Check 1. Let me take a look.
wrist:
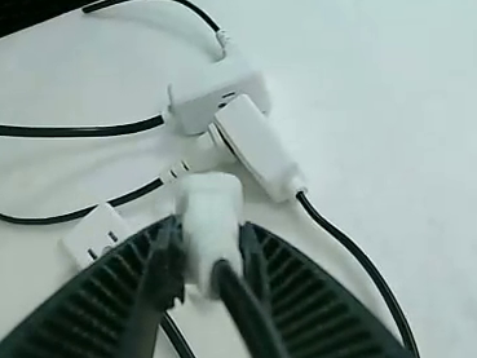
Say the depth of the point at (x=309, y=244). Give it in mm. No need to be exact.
269
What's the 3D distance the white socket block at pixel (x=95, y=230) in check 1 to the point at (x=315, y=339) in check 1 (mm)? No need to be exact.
199
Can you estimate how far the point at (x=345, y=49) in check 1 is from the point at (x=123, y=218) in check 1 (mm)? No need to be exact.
157
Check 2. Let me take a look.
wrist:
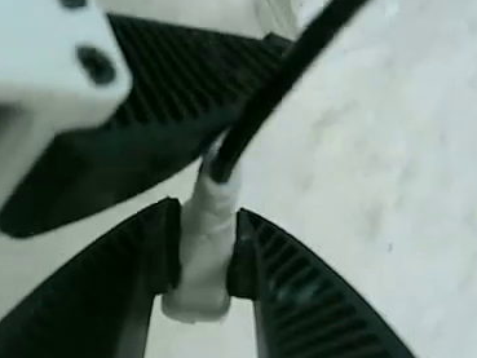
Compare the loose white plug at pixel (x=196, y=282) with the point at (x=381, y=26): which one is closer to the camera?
loose white plug at pixel (x=196, y=282)
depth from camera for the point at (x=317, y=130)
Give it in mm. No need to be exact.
237
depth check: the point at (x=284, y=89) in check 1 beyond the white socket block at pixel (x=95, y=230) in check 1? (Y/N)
Y.
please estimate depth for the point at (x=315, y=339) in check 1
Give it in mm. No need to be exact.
94
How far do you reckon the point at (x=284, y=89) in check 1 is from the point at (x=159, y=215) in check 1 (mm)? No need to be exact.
100
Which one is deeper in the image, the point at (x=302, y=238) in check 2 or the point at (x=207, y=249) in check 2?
point at (x=302, y=238) in check 2
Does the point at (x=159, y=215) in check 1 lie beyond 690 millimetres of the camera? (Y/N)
N.
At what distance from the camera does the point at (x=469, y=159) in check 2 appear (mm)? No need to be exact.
235
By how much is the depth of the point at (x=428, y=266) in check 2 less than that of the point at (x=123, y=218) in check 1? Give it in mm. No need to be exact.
76
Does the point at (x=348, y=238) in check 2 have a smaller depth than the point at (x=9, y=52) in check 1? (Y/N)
Y.
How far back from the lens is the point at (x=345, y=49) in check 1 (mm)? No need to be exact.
333
